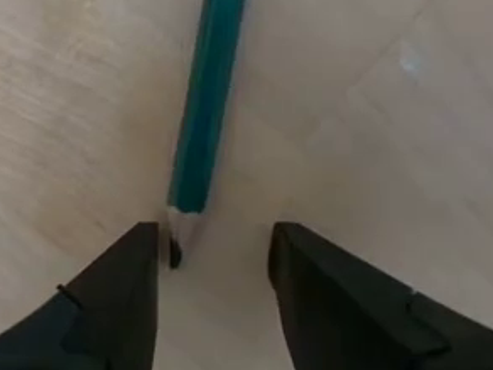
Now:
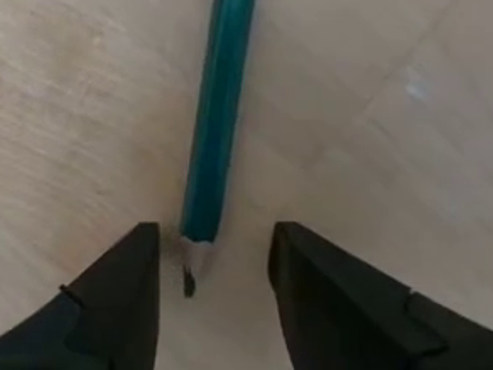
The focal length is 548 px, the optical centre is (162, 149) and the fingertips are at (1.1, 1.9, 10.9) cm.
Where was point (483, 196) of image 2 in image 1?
[474, 177]
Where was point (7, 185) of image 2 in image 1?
out of view
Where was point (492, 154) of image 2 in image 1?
[484, 134]
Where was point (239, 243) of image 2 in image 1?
[228, 215]
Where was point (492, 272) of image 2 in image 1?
[480, 255]
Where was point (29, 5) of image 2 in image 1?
out of view
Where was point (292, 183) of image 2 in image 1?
[283, 156]
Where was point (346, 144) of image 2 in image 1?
[339, 119]
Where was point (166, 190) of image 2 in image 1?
[156, 164]
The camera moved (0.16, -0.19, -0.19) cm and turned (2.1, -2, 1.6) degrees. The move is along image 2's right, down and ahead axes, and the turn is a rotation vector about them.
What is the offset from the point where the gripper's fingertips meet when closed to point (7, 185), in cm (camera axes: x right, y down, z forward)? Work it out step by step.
In image 1: out of view, so can't triangulate
Depth by eye ≈ 10.8 cm
Right of the camera = (x - centre x) · depth / focal length = (7 - 162) · 10.8 / 548 = -3.1 cm
Down from the camera = (y - centre y) · depth / focal length = (185 - 149) · 10.8 / 548 = 0.7 cm
Offset = (right, down, depth) - fingertips = (-3.1, 0.7, 10.8) - (1.1, 1.9, 10.9) = (-4.2, -1.2, -0.1) cm
Between the fingers? maybe
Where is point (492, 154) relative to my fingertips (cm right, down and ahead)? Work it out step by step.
In image 1: (484, 134)
Lens distortion: small
Without the rotation = (484, 134) rotated by (-2.1, 2, -1.6) degrees = (510, 145)
Disparity in x = 510 - 492 = 18 px
Pixels from centre = 510 - 162 = 348 px
Depth = (focal length · move right - pixels from centre · move ahead) / disparity = (548 · 0.16 - 348 · (-0.19)) / 18 = (87.68 - (-66.12)) / 18 = 153.8 / 18 = 8.5 cm
Right of the camera = (x - centre x) · depth / focal length = (492 - 162) · 8.5 / 548 = 5.1 cm
Down from the camera = (y - centre y) · depth / focal length = (154 - 149) · 8.5 / 548 = 0.1 cm
Offset = (right, down, depth) - fingertips = (5.1, 0.1, 8.5) - (1.1, 1.9, 10.9) = (4.0, -1.8, -2.4) cm
Between the fingers? no
